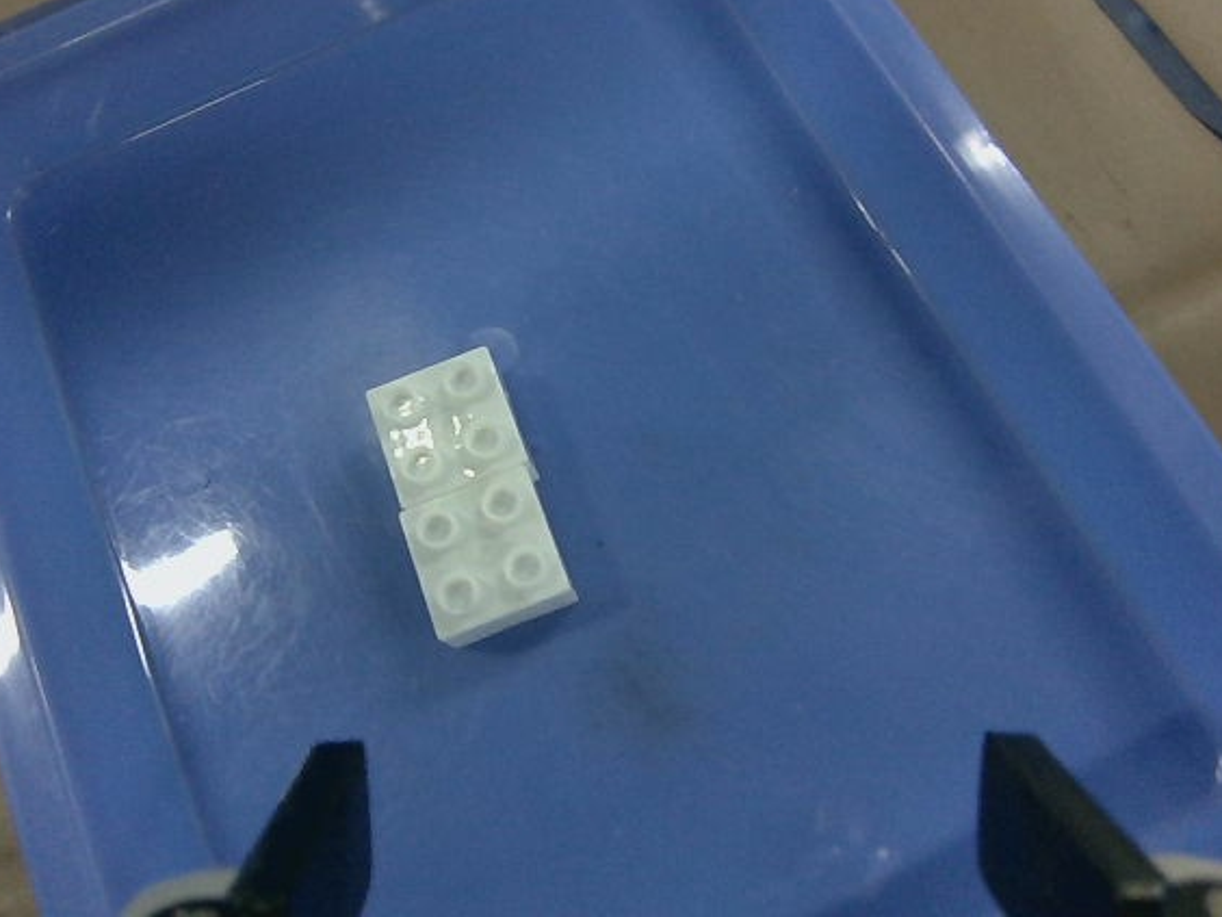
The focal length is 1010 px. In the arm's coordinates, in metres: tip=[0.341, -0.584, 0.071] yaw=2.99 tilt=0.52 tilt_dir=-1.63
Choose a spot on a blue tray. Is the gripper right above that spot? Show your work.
Blue tray: pixel (885, 495)
Spot straight below the gripper: (667, 781)
Offset right in the image ≈ 0.056 m
Offset up in the image ≈ 0.065 m
Image right, in the arm's axes = (cos(yaw), sin(yaw)) = (cos(2.99), sin(2.99)) = (-0.989, 0.151)
Image up, in the arm's axes = (-sin(yaw), cos(yaw)) = (-0.151, -0.989)
Move = offset right · image right + offset up · image up = 0.056 · (-0.989, 0.151) + 0.065 · (-0.151, -0.989) = (-0.065, -0.056) m
Target = tip + move = (0.341, -0.584) + (-0.065, -0.056) = (0.276, -0.640) m
Distance to move = √((-0.065)² + (-0.056)²) = 0.086 m
Lined up (within 0.02 m)? 0.086 ≥ 0.02, so no
